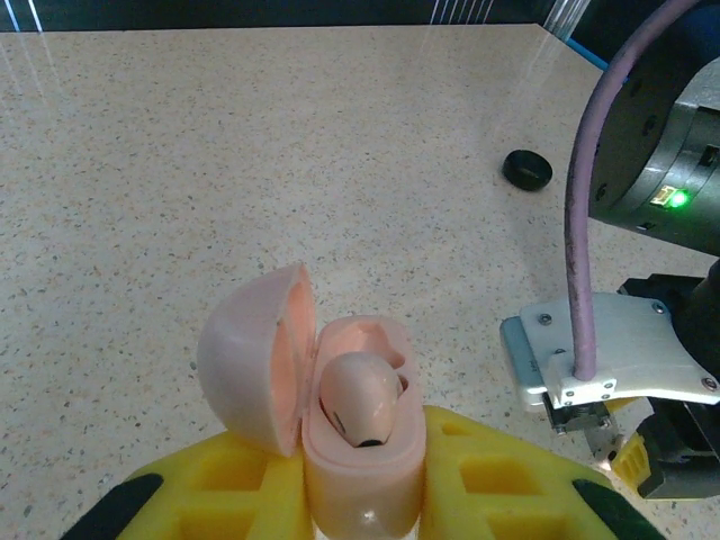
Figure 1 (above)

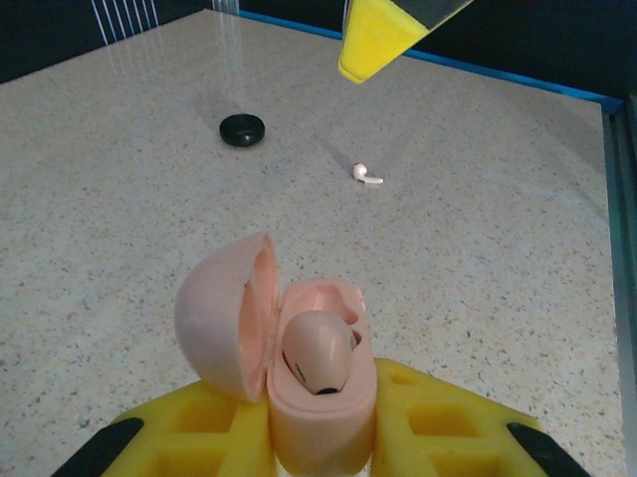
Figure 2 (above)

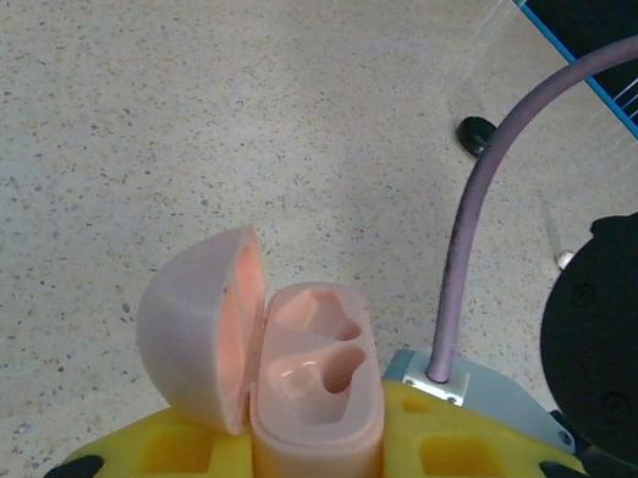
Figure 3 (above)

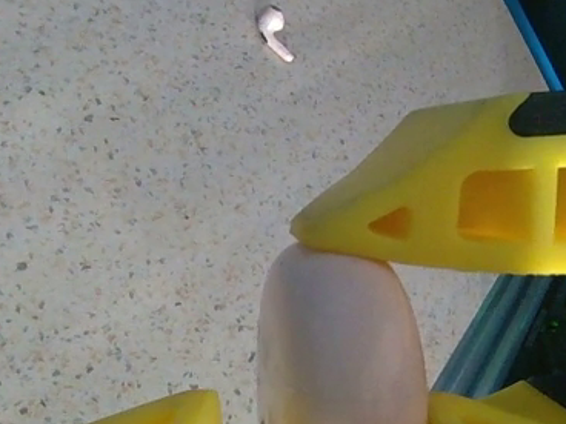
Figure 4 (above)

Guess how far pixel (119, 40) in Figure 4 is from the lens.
11 in.
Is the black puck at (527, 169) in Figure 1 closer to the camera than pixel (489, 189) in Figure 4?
Nope.
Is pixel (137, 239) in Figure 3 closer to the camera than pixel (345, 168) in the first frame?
Yep.
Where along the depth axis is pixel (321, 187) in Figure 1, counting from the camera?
15 in.
